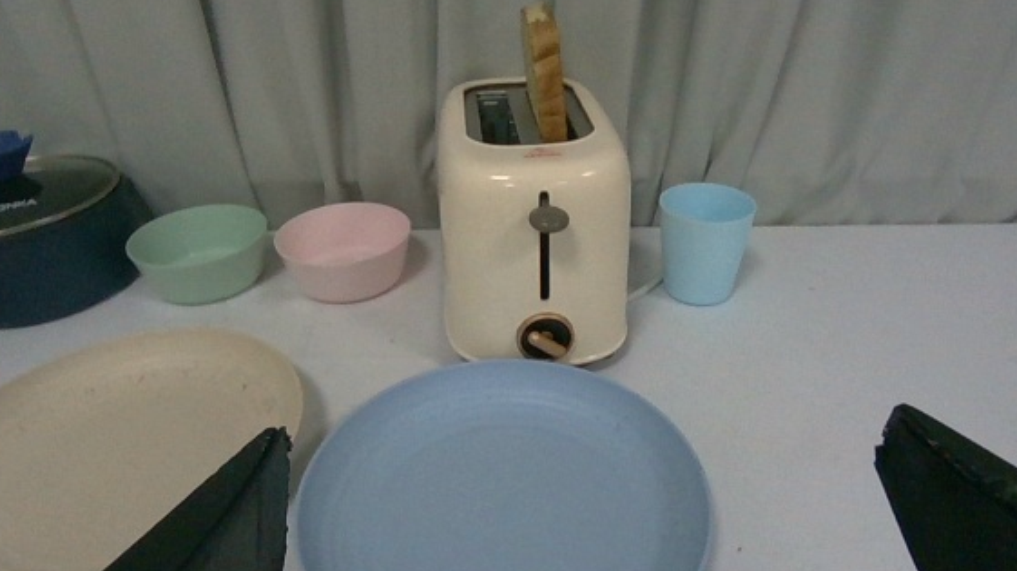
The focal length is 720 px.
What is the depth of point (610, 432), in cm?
45.6
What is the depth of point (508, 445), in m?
0.456
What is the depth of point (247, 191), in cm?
70.1
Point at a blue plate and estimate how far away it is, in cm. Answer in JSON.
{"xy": [504, 519], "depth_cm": 40.7}
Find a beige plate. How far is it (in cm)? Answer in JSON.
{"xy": [57, 470], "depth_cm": 44.8}
